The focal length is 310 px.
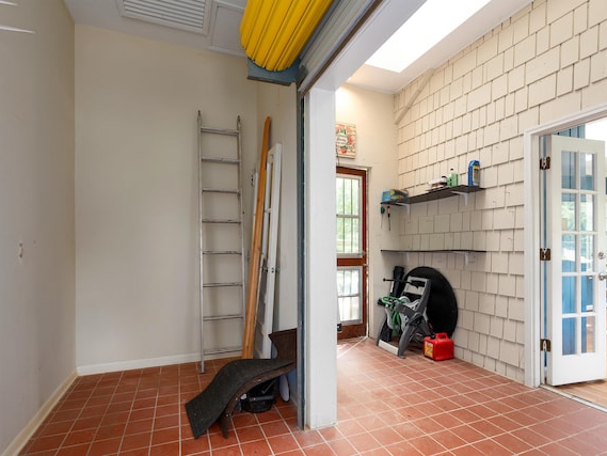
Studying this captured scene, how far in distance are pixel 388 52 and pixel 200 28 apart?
204 cm

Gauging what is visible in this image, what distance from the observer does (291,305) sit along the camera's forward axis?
8.28ft

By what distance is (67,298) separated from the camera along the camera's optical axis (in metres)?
2.72

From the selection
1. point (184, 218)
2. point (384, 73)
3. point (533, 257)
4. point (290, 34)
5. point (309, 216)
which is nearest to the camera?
point (290, 34)

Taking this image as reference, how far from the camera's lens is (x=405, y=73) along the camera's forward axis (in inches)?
155

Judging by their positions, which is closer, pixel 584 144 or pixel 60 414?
pixel 60 414

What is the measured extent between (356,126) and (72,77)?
3158 millimetres

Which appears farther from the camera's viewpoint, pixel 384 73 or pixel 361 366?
pixel 384 73

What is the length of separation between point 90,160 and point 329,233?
252 cm

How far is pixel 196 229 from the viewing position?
336 cm

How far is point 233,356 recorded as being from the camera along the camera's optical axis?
3.41 meters

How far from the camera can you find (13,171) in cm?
182

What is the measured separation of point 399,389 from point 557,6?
3.39 metres

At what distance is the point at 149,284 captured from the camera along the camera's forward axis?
318 cm

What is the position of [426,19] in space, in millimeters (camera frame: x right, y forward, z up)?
(1180, 3044, 2008)

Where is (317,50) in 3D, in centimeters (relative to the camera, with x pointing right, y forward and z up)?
(8, 188, 106)

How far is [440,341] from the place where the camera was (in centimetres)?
343

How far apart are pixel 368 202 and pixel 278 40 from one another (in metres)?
2.74

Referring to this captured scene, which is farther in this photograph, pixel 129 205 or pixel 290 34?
pixel 129 205

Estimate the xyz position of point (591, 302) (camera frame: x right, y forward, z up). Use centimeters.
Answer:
(266, 295, -69)

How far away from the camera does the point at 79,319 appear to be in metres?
2.93

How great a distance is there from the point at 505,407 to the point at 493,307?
989 millimetres

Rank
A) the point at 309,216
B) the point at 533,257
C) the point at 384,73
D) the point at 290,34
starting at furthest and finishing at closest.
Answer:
the point at 384,73
the point at 533,257
the point at 309,216
the point at 290,34
